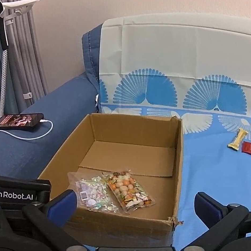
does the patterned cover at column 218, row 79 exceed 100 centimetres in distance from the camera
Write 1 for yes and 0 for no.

0

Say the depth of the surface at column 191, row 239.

Approximately 35.2 centimetres.

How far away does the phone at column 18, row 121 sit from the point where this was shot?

It's roughly 52.5 centimetres from the lens.

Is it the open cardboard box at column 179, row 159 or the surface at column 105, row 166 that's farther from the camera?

The surface at column 105, row 166, it's more distant.

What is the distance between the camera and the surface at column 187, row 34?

70.9 centimetres.

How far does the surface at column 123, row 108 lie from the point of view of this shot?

I'd say 87.3 centimetres.

